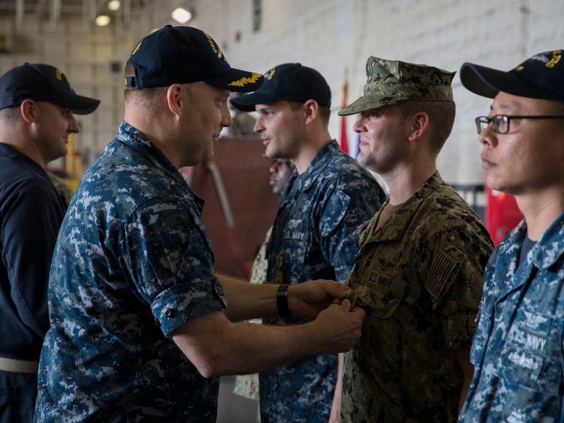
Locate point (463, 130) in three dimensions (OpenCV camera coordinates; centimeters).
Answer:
(163, -73, 525)

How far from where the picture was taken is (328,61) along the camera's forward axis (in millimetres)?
7719

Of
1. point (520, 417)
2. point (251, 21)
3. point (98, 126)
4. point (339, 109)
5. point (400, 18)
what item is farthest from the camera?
point (98, 126)

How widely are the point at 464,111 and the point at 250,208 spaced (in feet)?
8.57

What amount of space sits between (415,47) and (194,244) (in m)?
5.03

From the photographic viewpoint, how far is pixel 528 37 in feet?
14.5

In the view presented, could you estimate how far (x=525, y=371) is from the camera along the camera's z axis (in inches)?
45.2

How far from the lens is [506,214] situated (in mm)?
3845

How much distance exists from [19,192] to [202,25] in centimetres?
1086

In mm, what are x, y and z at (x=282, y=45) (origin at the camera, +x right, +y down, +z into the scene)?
(10, -2566, 9088)

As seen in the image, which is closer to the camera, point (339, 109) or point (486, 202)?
point (486, 202)

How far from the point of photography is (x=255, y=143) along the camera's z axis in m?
6.57

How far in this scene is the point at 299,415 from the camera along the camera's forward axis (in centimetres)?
238

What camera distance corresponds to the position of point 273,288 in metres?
2.16

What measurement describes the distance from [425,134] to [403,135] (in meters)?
0.07

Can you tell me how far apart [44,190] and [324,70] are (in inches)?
234

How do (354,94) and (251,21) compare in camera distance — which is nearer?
(354,94)

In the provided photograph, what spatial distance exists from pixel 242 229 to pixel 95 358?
16.9 feet

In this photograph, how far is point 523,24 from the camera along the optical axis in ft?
14.6

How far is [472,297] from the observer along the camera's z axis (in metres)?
1.54

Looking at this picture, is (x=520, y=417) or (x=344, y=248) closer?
(x=520, y=417)

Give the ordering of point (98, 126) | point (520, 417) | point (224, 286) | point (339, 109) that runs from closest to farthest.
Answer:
point (520, 417), point (224, 286), point (339, 109), point (98, 126)

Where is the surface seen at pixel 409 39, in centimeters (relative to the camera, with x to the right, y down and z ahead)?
(131, -176, 601)
